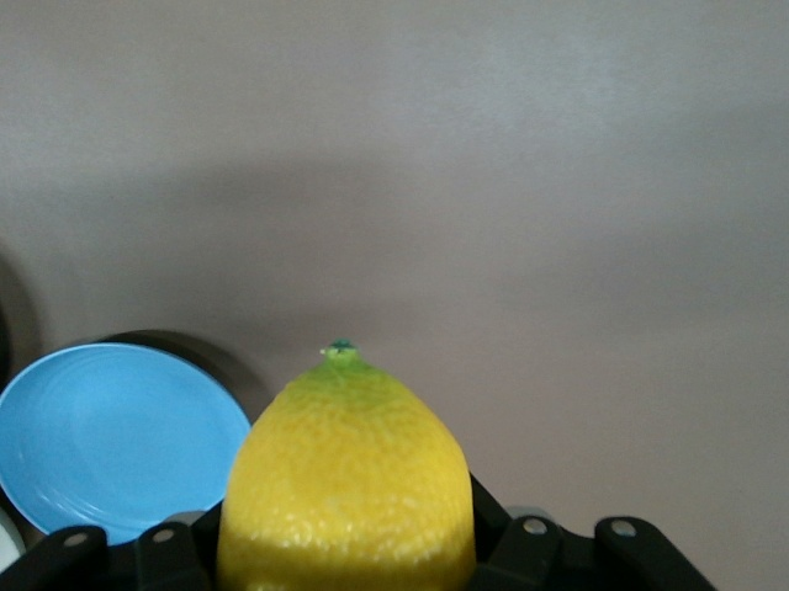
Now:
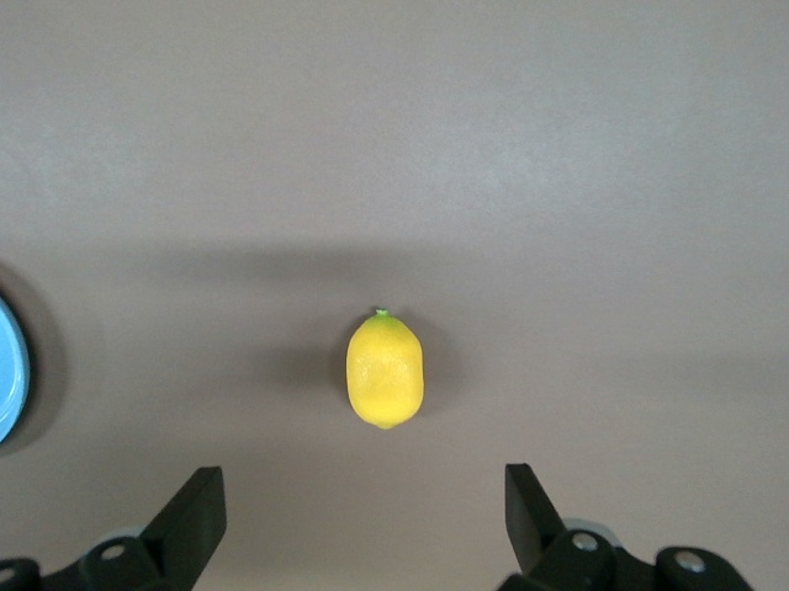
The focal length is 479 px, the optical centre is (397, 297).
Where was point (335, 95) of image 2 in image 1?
[590, 110]
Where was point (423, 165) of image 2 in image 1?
[682, 178]
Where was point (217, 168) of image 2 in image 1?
[454, 206]
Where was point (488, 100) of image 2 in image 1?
[759, 97]
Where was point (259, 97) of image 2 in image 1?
[502, 121]
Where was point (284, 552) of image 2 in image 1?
hidden
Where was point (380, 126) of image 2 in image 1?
[638, 140]
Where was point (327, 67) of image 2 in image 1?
[581, 78]
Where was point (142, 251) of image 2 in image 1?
[369, 307]
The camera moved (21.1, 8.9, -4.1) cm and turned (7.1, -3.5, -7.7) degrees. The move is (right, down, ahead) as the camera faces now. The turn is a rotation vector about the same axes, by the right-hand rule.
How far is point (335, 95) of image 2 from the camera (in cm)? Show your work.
Match in image 1: (590, 110)
Lens distortion: small
With the camera's turn undone = (590, 110) rotated by (-7.1, 3.5, 7.7) degrees = (636, 200)
Parallax in x = 636 − 335 = 301 px
Pixels from centre = 636 − 397 = 239 px
Depth = (focal length × move right − pixels from centre × move ahead) / parallax = (479 × 21.1 − 239 × (-4.1)) / 301 = (10106.9 − (-979.9)) / 301 = 11086.8 / 301 = 36.8 cm
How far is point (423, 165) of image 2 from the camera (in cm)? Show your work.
Match in image 1: (682, 178)
Lens distortion: small
With the camera's turn undone = (682, 178) rotated by (-7.1, 3.5, 7.7) degrees = (727, 278)
Parallax in x = 727 − 423 = 304 px
Pixels from centre = 727 − 397 = 330 px
Depth = (focal length × move right − pixels from centre × move ahead) / parallax = (479 × 21.1 − 330 × (-4.1)) / 304 = (10106.9 − (-1353)) / 304 = 11459.9 / 304 = 37.7 cm
